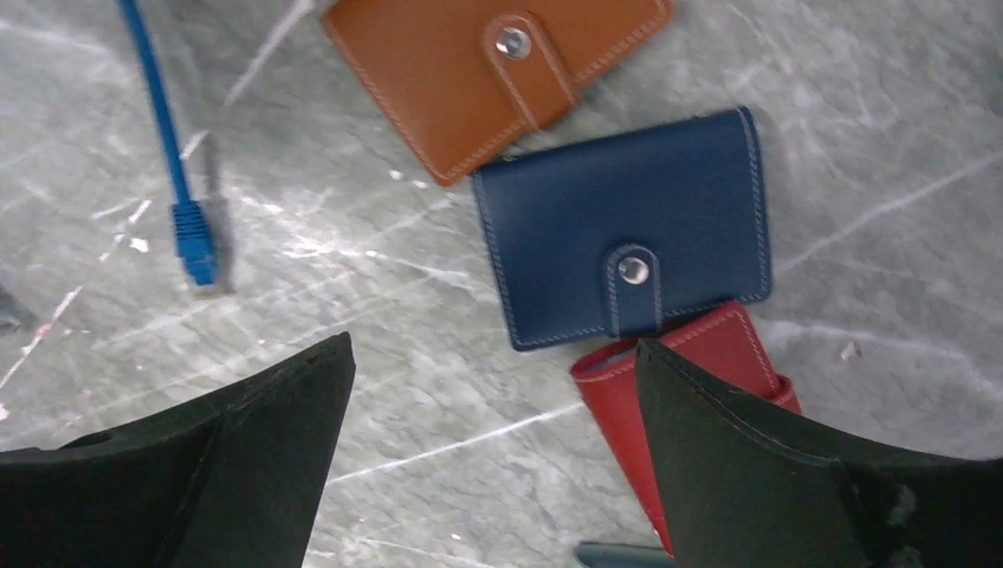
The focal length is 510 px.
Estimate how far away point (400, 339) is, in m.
0.231
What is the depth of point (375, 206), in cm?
21.6
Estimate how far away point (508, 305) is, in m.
0.204
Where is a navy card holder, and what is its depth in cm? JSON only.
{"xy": [625, 215], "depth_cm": 19.1}
